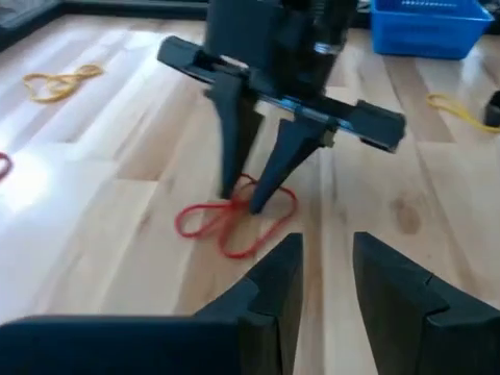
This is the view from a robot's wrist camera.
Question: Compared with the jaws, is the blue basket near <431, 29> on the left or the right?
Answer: right

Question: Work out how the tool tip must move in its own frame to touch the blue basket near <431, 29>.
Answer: right: 15.7 cm, up: 10.3 cm and forward: 38.2 cm

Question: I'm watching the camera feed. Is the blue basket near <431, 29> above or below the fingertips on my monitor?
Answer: above

